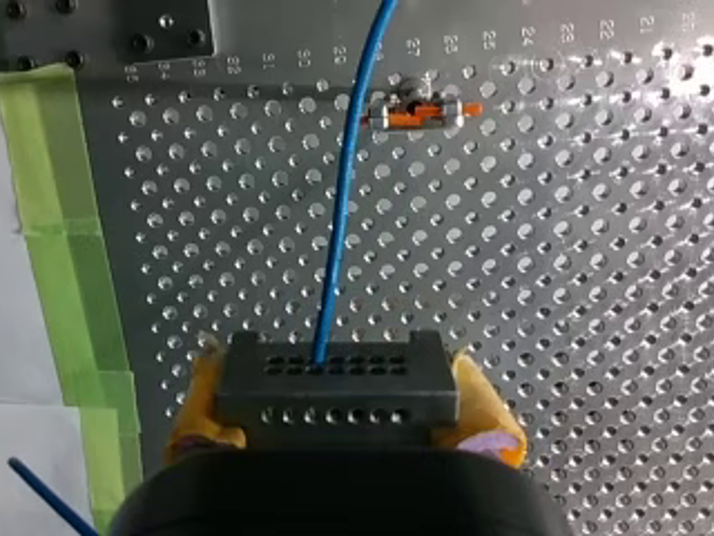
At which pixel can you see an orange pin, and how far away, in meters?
(420, 112), 0.227 meters

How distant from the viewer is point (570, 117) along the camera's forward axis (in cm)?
37.6

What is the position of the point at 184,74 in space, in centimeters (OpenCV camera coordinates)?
(-9.8, -10.9, 38.0)

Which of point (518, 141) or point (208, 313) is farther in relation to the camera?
point (208, 313)

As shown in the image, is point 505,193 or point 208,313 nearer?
point 505,193

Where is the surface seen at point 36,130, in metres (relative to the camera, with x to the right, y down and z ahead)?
(-0.191, -0.082, 0.395)

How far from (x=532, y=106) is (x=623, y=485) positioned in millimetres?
246

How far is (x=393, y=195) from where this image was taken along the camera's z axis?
392 millimetres

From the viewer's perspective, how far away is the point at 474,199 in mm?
390

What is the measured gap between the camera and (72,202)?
406 millimetres

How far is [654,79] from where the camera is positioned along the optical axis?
0.367 metres

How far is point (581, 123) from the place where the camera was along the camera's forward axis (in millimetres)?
375

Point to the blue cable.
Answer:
[338, 224]

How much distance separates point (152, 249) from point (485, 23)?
0.231 m

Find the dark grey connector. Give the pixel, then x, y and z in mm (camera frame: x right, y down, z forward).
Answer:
(335,369), at (-4, 18, 122)

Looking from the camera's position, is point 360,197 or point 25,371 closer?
point 360,197

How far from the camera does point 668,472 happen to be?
430 mm

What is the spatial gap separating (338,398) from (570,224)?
1.011 ft

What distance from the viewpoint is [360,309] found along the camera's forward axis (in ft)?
1.355

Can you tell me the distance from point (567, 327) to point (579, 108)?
12.7 cm
